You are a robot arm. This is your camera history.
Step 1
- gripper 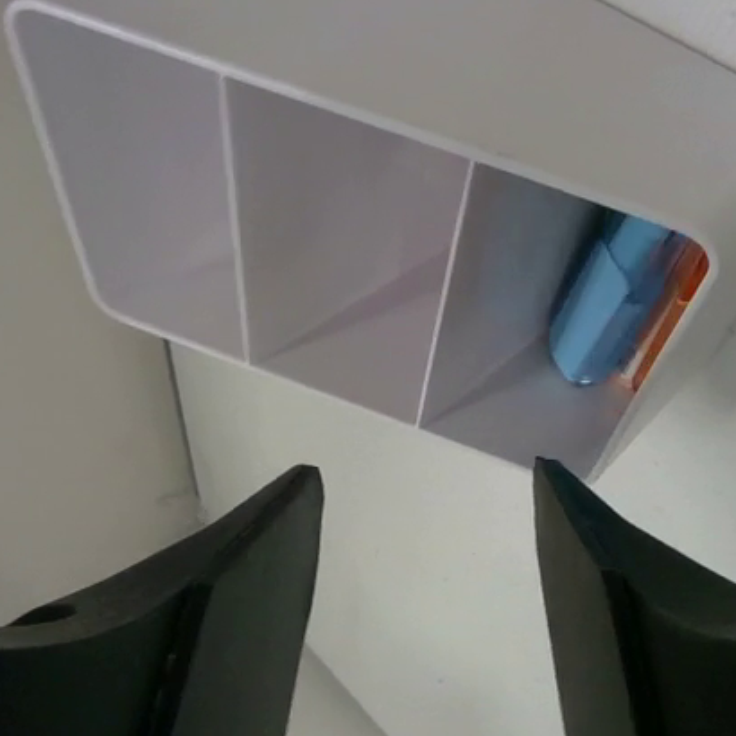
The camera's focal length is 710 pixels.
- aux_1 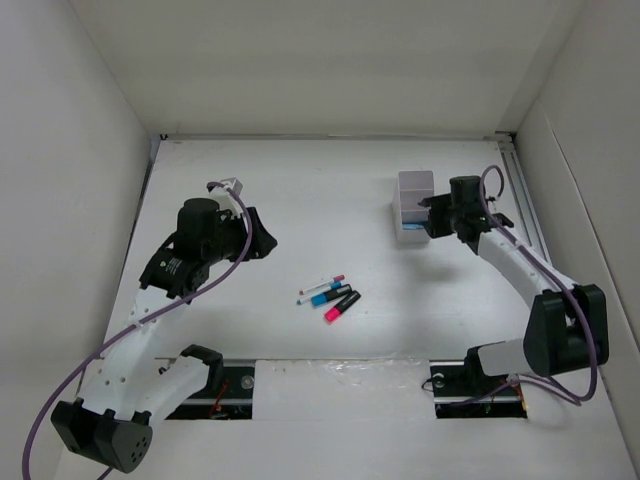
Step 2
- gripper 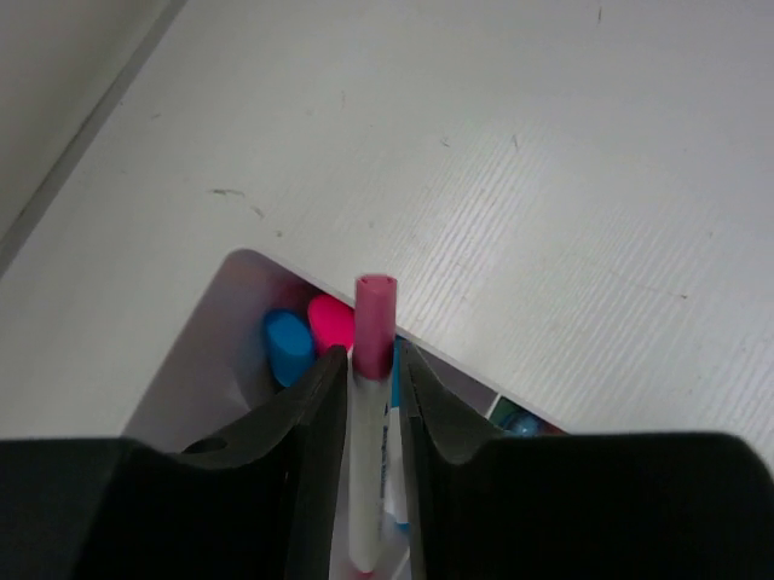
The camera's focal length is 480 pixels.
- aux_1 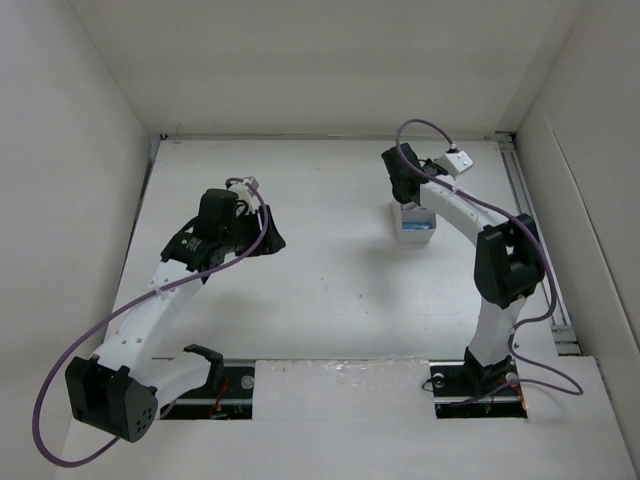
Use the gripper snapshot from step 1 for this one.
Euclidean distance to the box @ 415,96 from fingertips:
7.9 cm
